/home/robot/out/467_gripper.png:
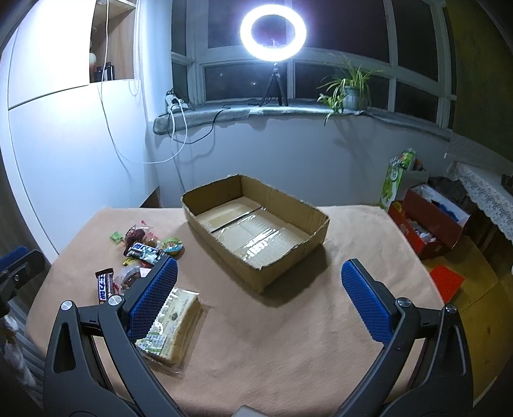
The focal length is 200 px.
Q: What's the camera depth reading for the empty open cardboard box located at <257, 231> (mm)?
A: 389 millimetres.
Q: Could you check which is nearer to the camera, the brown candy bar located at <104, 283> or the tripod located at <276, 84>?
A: The brown candy bar.
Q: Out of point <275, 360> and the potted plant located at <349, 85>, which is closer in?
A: Point <275, 360>.
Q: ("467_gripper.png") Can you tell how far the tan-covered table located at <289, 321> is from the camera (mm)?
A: 232 millimetres.
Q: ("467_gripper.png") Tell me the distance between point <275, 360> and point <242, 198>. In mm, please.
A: 375 millimetres.
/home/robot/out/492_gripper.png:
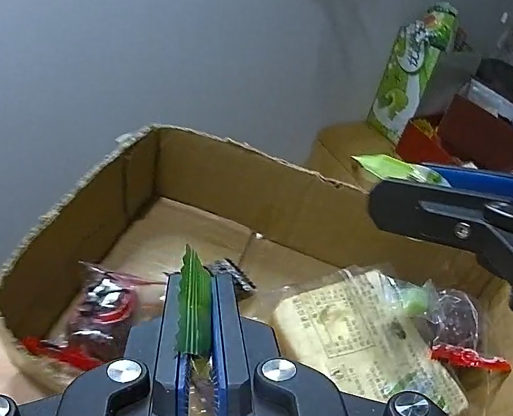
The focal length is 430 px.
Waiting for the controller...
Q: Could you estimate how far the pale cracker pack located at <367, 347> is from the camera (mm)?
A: 200 millimetres.
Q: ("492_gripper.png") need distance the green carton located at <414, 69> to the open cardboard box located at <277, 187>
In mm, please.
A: 690 millimetres.
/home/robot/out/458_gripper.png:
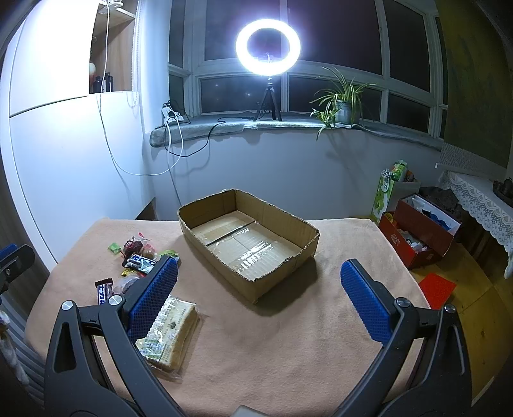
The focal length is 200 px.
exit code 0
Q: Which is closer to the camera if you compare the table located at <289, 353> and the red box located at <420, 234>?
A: The table.
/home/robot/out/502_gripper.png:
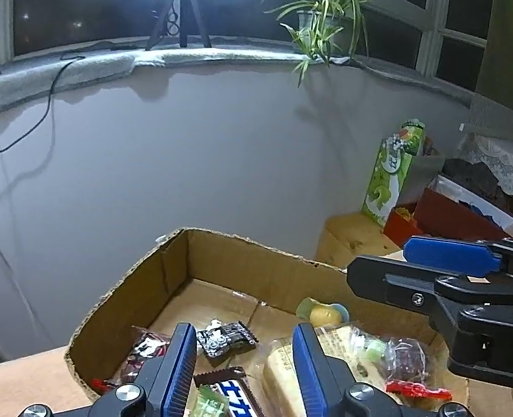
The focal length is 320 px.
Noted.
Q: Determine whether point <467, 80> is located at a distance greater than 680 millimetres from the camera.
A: Yes.
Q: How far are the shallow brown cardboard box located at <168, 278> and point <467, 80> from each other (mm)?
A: 2193 millimetres.
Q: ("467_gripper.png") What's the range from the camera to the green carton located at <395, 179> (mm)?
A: 732 millimetres.
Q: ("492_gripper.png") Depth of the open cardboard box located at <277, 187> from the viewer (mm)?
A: 268 millimetres.
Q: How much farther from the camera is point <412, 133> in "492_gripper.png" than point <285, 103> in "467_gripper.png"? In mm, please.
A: 133 millimetres.
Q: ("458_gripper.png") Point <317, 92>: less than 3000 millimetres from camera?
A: Yes.
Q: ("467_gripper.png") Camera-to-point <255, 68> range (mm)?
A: 1209 millimetres.
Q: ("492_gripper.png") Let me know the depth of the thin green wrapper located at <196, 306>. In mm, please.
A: 99 millimetres.
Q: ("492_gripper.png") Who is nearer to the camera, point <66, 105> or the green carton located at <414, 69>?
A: Point <66, 105>.
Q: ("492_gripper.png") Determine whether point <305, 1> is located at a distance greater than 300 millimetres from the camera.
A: Yes.
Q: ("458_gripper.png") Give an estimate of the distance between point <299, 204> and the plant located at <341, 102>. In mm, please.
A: 484 millimetres.
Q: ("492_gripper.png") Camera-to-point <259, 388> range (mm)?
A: 78 millimetres.
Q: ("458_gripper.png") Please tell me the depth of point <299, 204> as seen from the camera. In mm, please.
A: 894 millimetres.
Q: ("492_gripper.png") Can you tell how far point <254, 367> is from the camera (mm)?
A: 83 millimetres.
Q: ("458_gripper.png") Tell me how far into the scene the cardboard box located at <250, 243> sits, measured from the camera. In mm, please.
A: 400 millimetres.
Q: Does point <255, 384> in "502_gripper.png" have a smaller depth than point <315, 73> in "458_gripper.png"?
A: Yes.
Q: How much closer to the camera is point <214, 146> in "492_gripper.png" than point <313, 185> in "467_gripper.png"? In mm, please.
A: 590 millimetres.
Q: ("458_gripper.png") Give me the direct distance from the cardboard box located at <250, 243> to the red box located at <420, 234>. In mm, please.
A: 700 millimetres.
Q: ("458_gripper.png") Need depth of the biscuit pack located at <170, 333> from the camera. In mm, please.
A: 191 millimetres.
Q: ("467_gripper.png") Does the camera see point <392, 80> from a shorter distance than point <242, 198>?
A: No.
